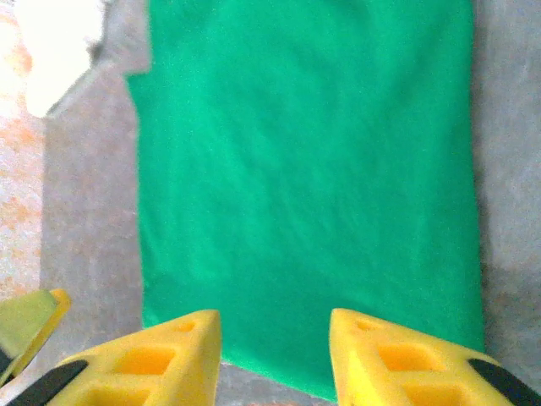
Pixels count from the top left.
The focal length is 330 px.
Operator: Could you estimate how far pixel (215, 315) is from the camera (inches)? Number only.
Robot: 3.3
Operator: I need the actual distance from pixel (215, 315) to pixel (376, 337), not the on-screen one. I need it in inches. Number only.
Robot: 1.6
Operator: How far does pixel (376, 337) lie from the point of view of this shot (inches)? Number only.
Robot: 2.8
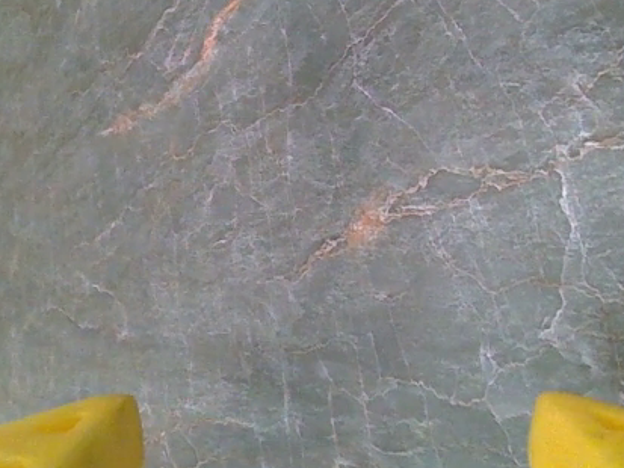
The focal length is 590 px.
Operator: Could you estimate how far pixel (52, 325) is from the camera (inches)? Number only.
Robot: 13.6
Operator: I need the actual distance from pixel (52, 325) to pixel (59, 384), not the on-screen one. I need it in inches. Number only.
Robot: 1.3
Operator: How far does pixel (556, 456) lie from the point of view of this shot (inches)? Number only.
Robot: 3.3
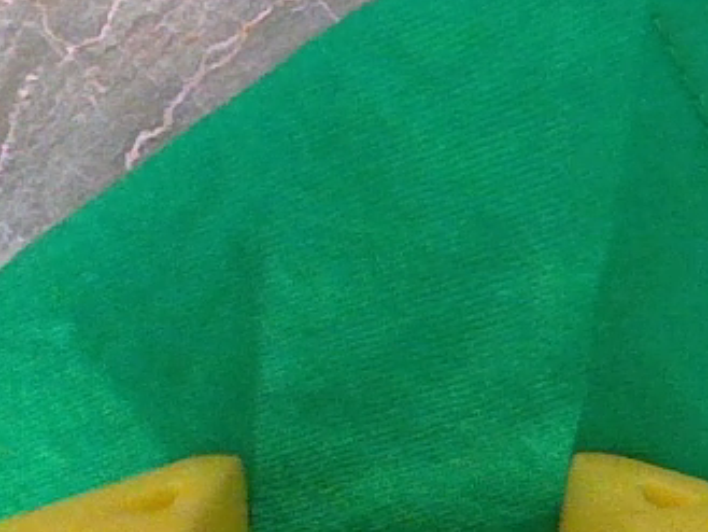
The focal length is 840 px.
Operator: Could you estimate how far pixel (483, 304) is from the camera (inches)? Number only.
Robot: 3.5
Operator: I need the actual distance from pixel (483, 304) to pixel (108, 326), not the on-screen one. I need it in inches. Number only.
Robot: 1.6
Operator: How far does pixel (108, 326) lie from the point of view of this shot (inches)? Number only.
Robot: 3.8
